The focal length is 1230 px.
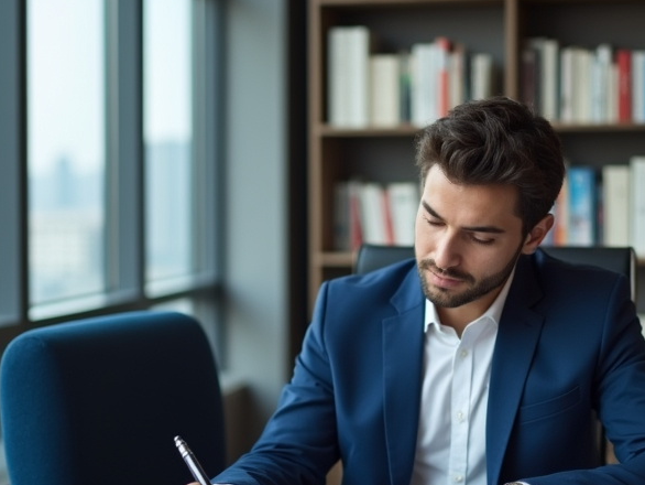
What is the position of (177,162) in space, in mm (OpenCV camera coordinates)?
(-519, -285, 4428)

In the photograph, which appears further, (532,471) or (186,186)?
(186,186)

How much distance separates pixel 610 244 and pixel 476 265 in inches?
89.8

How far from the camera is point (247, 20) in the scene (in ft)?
15.1

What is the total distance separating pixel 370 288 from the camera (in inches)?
87.0

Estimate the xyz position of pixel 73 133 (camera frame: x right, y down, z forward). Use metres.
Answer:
(-0.73, -0.32, 3.63)

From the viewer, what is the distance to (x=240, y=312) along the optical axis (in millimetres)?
4613

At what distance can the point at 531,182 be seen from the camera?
204 centimetres

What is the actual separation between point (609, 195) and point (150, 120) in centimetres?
157

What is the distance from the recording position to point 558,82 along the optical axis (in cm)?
418

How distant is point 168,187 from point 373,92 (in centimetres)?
79

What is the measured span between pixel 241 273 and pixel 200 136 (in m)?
0.54

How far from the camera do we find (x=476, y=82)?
4255mm

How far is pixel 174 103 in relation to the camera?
4385 mm

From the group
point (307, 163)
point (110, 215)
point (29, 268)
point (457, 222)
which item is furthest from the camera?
point (307, 163)

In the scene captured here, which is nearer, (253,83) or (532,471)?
(532,471)

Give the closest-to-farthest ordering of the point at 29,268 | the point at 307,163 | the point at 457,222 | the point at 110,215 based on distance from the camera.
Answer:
the point at 457,222 → the point at 29,268 → the point at 110,215 → the point at 307,163

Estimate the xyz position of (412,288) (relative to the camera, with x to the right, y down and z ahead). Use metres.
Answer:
(0.16, 0.08, 2.19)

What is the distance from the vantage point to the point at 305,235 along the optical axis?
15.9ft

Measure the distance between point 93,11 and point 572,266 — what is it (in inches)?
81.7

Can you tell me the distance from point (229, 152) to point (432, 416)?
2657mm

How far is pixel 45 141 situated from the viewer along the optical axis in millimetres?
3442

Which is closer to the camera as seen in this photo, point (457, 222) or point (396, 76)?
point (457, 222)
